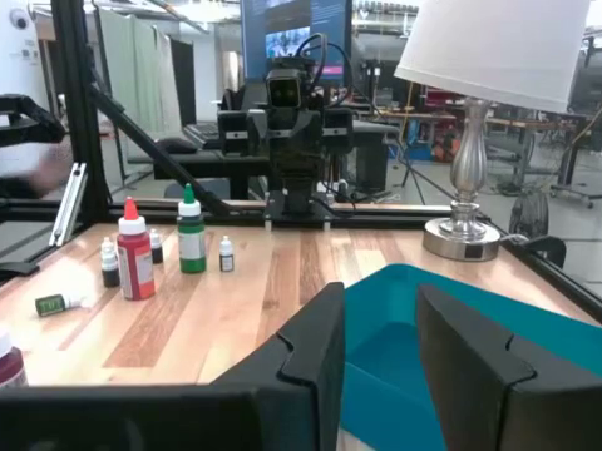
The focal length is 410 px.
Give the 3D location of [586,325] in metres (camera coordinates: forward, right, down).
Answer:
(0.323, 0.244, 0.085)

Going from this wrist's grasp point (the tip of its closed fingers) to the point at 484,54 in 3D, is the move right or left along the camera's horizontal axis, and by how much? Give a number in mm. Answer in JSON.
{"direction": "right", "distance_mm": 208}

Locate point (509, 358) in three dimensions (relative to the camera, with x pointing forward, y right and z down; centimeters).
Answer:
(6.2, 3.4, 2.2)

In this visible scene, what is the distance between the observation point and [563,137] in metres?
3.594

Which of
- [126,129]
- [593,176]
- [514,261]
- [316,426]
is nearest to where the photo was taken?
[316,426]

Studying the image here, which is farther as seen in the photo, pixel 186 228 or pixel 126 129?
pixel 126 129

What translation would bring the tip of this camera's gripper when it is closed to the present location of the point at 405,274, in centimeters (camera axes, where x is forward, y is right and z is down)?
(33.3, 9.4, 3.5)

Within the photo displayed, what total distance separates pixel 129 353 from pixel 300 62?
1.497ft

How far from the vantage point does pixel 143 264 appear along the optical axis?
1.613 feet

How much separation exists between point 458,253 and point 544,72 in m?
0.284

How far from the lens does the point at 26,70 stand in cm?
405.0

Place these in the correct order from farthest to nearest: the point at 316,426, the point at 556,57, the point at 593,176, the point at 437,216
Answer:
the point at 593,176 → the point at 437,216 → the point at 556,57 → the point at 316,426

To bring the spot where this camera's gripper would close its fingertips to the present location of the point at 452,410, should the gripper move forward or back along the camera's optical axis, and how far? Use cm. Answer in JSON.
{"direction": "back", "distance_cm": 3.0}

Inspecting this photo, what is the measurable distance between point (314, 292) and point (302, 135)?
0.676ft

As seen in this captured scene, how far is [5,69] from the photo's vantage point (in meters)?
3.875

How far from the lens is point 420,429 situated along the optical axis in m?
0.248

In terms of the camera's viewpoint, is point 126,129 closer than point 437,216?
Yes

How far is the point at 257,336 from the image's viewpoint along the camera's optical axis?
43.0 cm

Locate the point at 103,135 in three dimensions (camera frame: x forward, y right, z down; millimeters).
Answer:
(738, -338, -155)

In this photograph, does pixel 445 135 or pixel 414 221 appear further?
pixel 445 135

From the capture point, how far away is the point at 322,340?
73 millimetres

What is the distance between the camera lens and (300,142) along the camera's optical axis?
1.788ft

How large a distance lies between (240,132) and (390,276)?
299 mm

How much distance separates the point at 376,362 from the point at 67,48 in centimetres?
65.8

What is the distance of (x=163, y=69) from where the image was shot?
14.888 ft

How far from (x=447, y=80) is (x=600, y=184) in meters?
3.979

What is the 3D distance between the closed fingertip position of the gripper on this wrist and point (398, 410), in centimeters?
18.5
